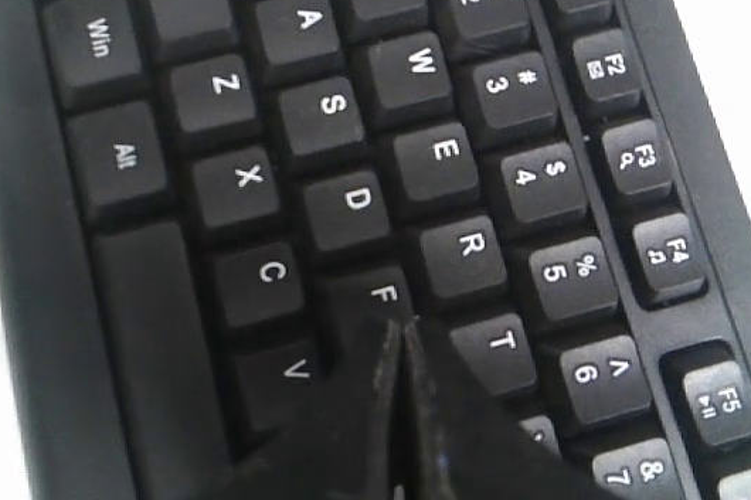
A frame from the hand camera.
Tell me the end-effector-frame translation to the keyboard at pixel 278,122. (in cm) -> left: 2.3 / up: 4.3 / forward: 3.1
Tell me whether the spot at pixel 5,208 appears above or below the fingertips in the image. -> above
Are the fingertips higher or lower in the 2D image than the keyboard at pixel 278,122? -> lower
